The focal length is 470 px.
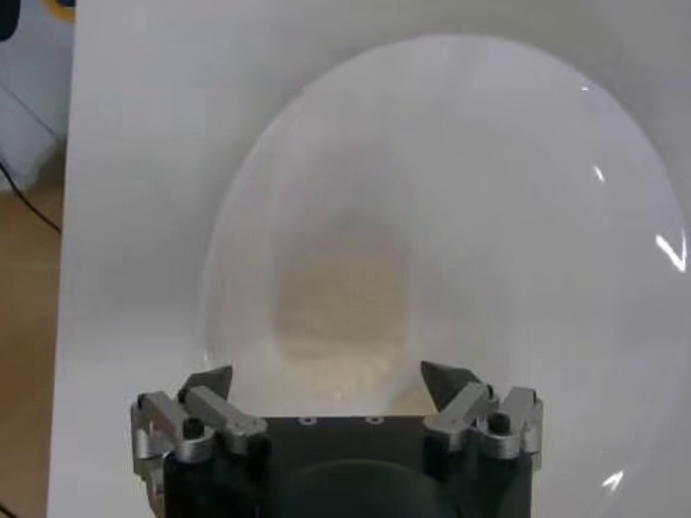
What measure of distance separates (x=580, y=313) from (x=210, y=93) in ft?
0.90

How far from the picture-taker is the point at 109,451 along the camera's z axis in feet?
0.84

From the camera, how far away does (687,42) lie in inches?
13.47

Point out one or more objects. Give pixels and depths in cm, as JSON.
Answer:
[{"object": "plate", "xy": [558, 283], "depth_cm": 31.7}]

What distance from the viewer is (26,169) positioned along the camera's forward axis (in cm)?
72.1

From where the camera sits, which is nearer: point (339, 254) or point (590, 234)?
point (339, 254)

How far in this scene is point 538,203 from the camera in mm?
311

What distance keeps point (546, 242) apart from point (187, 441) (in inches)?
10.22

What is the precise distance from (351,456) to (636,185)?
0.893 ft

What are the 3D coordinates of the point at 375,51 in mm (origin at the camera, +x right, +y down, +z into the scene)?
(16, -113, 256)

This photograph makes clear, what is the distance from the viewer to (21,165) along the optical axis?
71.2cm

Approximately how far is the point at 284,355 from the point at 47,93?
67.9 cm

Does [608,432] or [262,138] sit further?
[608,432]

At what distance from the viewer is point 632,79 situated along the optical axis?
13.10 inches

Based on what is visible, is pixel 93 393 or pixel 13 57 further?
pixel 13 57

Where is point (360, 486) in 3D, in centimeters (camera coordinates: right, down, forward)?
(0.4, 6.2, 12.7)

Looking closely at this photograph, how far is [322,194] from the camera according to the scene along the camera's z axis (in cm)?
27.3

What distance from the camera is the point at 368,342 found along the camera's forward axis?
0.940ft
